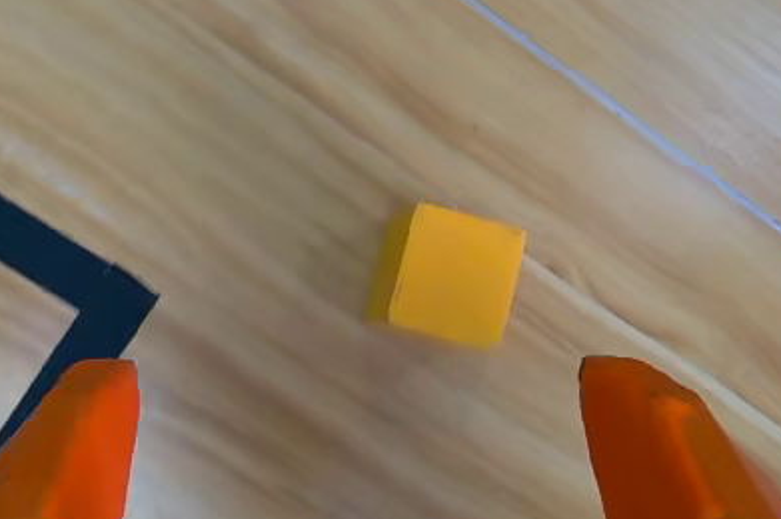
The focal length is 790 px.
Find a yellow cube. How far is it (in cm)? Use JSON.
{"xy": [448, 274], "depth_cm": 24.8}
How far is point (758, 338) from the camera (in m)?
0.306
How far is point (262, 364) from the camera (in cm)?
28.0
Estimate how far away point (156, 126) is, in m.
0.275
